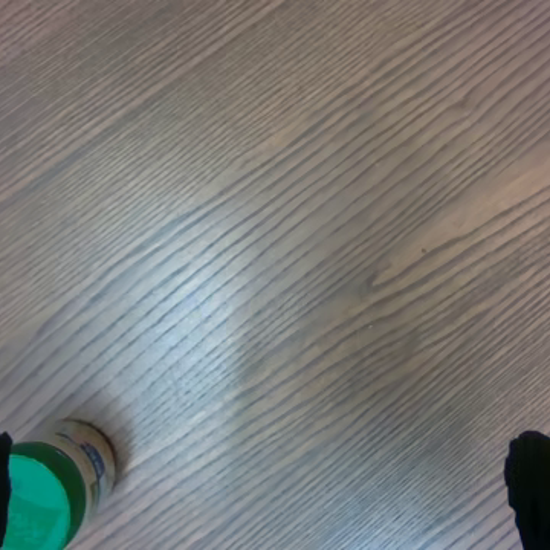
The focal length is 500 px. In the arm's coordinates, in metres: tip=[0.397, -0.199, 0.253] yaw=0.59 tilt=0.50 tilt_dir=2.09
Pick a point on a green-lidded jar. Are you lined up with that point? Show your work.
Green-lidded jar: pixel (63, 463)
Where the gripper would land: (258, 348)
Gap right in the picture ~ -0.108 m
Gap up in the picture ~ -0.059 m
Picture right, in the arm's axes = (cos(yaw), sin(yaw)) = (cos(0.59), sin(0.59)) = (0.831, 0.556)
Picture up, in the arm's axes = (-sin(yaw), cos(yaw)) = (-0.556, 0.831)
Move = gap right * picture right + gap up * picture up = -0.108 * (0.831, 0.556) + (-0.059) * (-0.556, 0.831) = (-0.057, -0.109) m
Target = tip + move = (0.397, -0.199) + (-0.057, -0.109) = (0.340, -0.308) m
Distance to move = sqrt((-0.057)**2 + (-0.109)**2) = 0.123 m
Lined up (within 0.02 m)? 0.123 >= 0.02, so no
